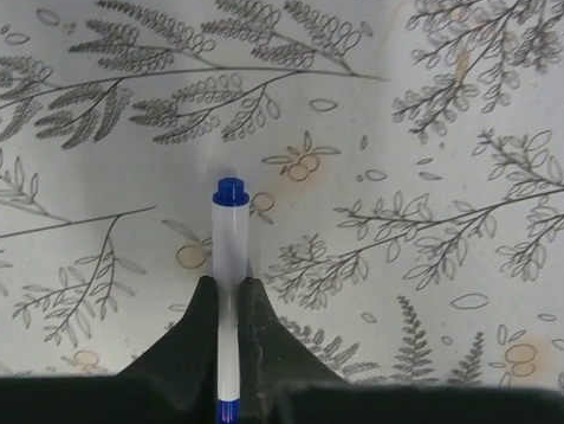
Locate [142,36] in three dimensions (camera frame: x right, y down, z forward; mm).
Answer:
(-34, -42, 122)

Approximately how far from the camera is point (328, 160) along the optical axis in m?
0.14

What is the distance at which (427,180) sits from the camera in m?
0.14

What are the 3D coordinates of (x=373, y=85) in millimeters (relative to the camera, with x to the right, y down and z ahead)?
(22, -31, 128)

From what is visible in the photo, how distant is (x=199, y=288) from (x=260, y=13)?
0.07 metres

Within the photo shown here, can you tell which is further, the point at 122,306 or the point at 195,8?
the point at 122,306

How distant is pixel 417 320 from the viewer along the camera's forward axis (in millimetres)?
158

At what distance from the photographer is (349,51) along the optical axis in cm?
12.5

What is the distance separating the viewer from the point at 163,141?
13.3 centimetres

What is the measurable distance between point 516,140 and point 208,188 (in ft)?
0.26

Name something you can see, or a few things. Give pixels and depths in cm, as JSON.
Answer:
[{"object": "white pen", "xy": [231, 226], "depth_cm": 13.7}]

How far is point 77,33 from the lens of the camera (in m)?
0.12

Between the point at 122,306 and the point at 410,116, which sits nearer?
the point at 410,116

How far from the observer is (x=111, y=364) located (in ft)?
0.55

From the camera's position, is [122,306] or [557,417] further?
[122,306]

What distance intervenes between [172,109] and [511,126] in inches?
3.35

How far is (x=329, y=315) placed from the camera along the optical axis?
157mm

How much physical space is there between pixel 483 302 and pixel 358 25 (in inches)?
3.46
